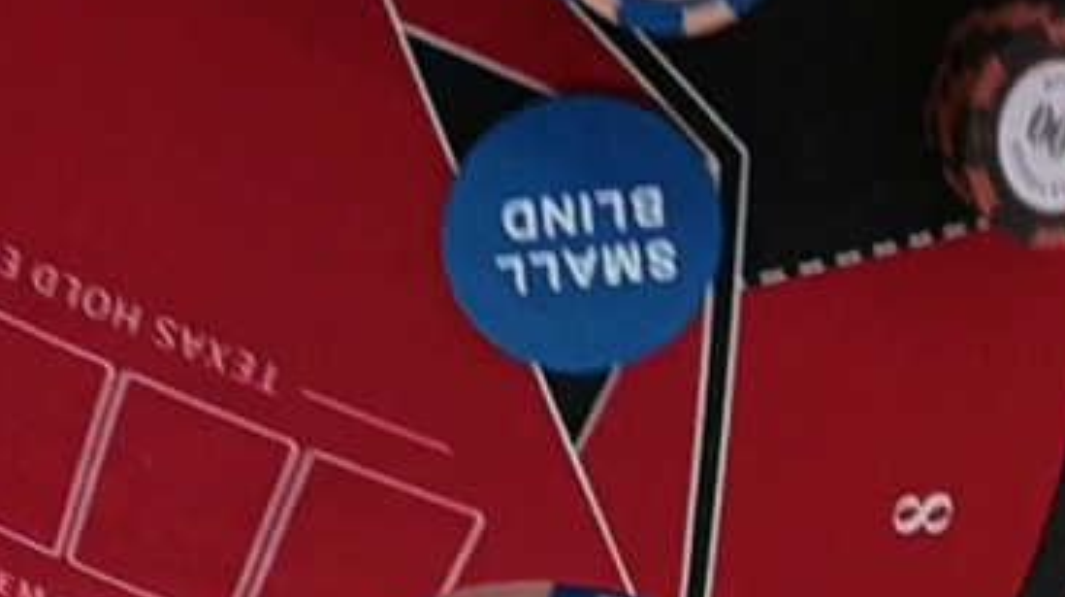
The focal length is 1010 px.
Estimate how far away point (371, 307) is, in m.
0.175
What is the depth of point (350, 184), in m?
0.171
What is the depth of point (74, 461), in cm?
17.5
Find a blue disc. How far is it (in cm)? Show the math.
Pixel: (583, 219)
Edge pixels: (443, 234), (720, 234)
Size in pixels = 720 - 443 = 277 px
Actual size ≈ 4.8 cm
Depth = focal length · actual size / size in pixels = 1010 · 4.8 / 277 = 17.5 cm
